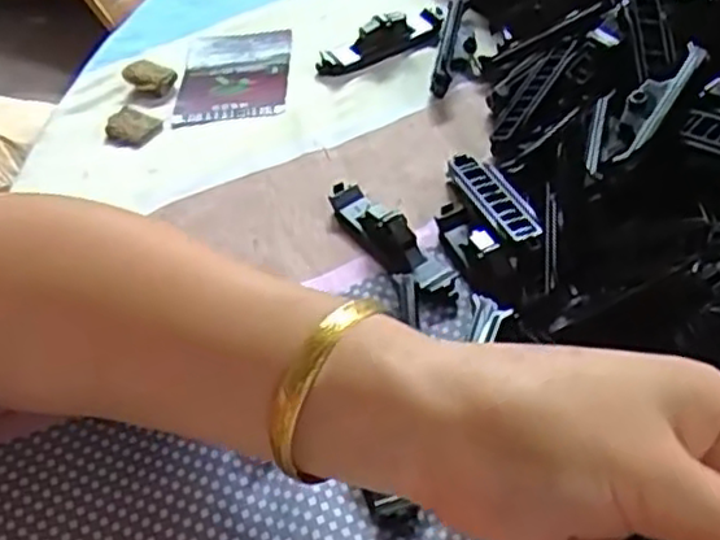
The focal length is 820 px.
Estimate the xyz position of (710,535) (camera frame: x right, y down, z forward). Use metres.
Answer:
(0.081, 0.061, 0.186)

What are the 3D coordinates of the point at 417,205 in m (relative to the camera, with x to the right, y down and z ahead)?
(0.027, -0.030, 0.390)

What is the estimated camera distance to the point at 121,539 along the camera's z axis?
28.8cm

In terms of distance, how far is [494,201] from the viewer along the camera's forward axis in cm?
37.2

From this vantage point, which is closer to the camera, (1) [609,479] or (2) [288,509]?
(1) [609,479]

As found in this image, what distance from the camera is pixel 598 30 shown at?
0.409 metres

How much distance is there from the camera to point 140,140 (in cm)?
43.6

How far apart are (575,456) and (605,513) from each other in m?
0.019

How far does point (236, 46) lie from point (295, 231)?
16.2cm

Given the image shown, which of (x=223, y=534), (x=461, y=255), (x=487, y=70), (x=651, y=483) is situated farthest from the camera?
(x=487, y=70)

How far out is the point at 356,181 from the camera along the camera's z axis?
1.331 feet

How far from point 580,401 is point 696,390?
34 millimetres

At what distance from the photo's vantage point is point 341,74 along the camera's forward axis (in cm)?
45.8

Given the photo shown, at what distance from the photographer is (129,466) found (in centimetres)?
30.7

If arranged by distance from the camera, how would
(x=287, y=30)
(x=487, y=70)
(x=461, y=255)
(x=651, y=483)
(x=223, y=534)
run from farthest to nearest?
(x=287, y=30) → (x=487, y=70) → (x=461, y=255) → (x=223, y=534) → (x=651, y=483)

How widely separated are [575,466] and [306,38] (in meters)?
0.359

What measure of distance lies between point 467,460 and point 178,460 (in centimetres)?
14.8

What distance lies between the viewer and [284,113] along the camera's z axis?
1.429 feet

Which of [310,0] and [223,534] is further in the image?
[310,0]

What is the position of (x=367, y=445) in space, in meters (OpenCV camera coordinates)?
(0.002, 0.046, 0.215)

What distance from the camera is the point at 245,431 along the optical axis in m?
0.250

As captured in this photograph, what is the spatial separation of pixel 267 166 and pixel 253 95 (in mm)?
61

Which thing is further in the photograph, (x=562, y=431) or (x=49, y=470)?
(x=49, y=470)
